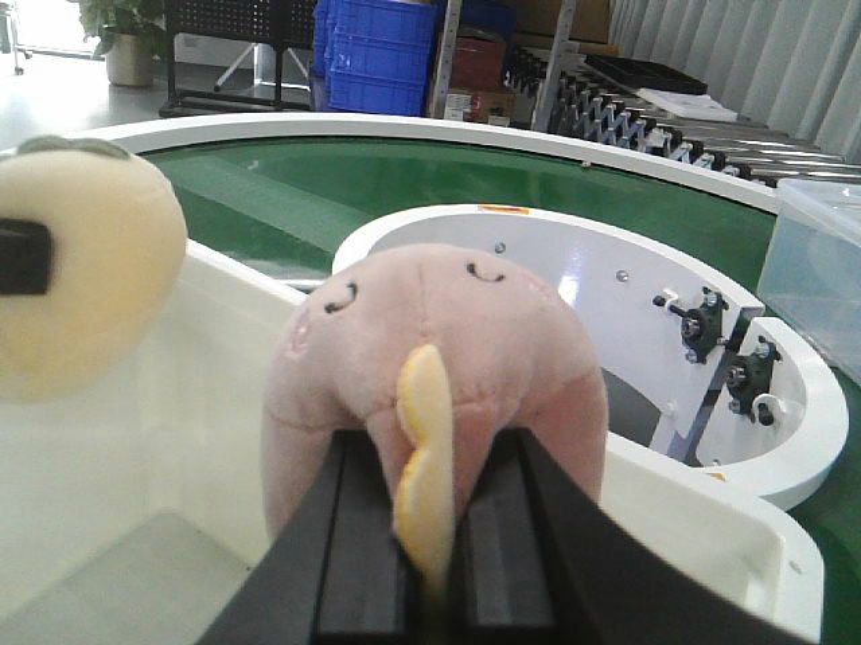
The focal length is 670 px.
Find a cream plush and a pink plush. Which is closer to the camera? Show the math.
Cream plush: at (109, 208), depth ≈ 22.4 cm
Pink plush: at (515, 348), depth ≈ 11.3 cm
Comparison: 11.3 < 22.4
Closer: pink plush
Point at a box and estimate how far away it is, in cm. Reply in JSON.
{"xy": [811, 272], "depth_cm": 89.9}
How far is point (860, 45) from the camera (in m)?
2.199
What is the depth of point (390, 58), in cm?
297.5
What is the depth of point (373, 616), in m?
0.074
